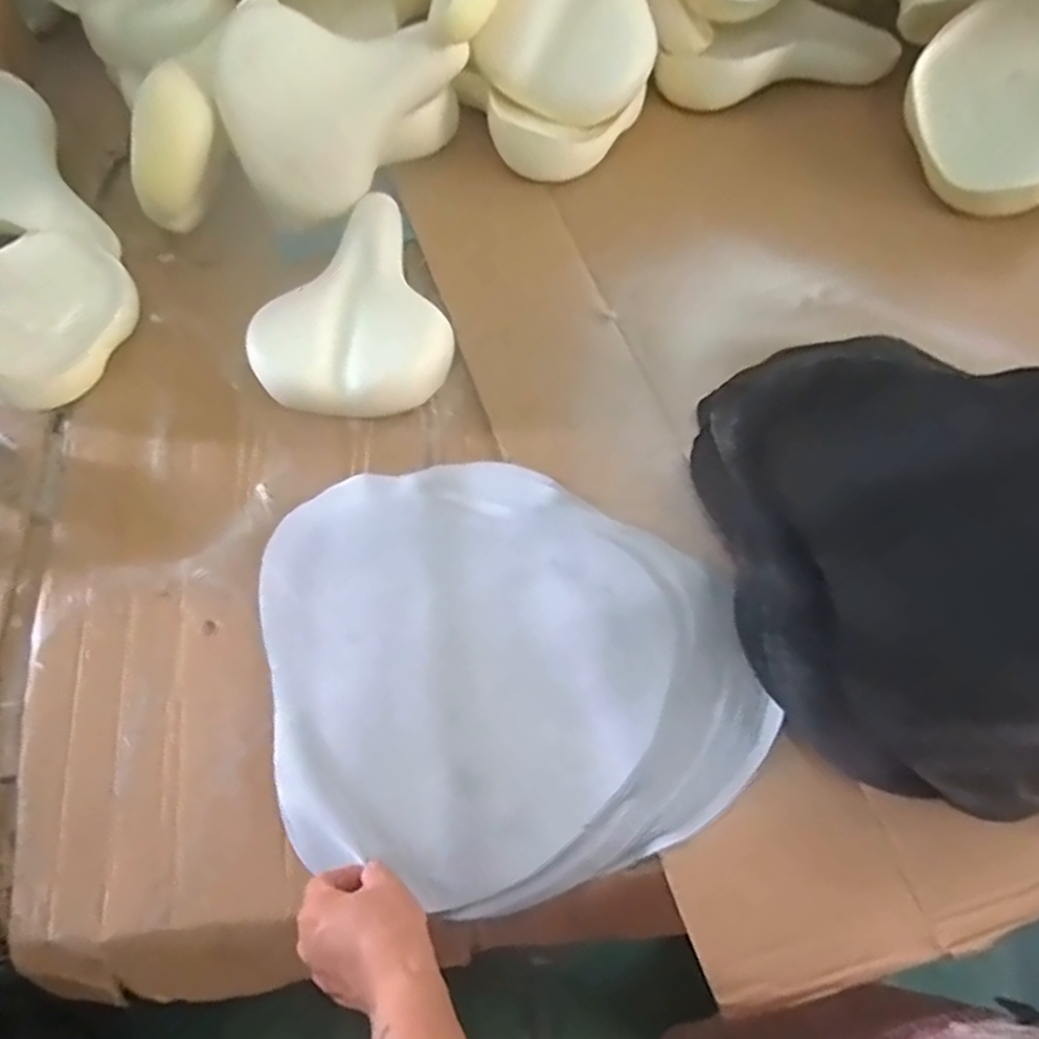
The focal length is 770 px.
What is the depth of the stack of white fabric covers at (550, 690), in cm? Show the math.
Endpoints: (272, 710), (781, 710)
Actual span: about 40.2 cm
Apparent span = 781 - 272 = 509 px
Distance from the camera = focal length * actual span / apparent span = 770 * 40.2 / 509 = 60.8 cm
